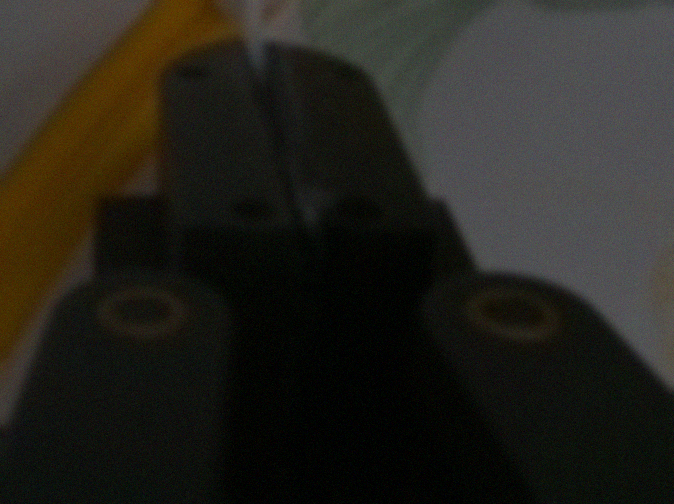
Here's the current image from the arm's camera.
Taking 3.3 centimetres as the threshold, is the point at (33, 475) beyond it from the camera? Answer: yes
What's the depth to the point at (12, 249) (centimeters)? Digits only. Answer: 11.3
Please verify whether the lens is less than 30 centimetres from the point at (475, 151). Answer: yes
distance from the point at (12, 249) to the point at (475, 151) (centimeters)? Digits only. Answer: 7.9
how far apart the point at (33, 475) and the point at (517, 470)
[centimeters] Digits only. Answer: 2.6
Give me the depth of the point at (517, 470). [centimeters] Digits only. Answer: 6.3
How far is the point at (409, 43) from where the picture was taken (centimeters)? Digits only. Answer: 16.3
